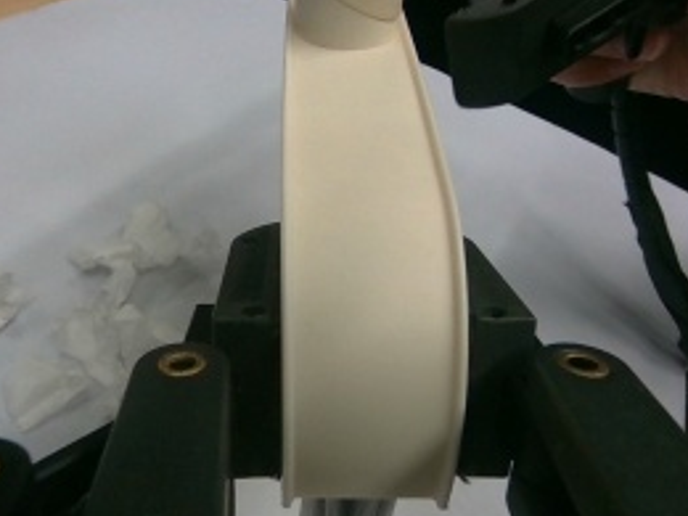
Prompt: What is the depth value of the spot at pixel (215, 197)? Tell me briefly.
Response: Its depth is about 32.4 cm.

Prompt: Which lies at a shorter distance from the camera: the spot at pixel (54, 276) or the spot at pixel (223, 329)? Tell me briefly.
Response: Pretty sure it's the spot at pixel (223, 329).

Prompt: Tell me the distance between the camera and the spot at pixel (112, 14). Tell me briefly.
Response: That's 43.7 cm.

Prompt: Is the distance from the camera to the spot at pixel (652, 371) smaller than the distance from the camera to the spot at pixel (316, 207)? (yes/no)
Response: No

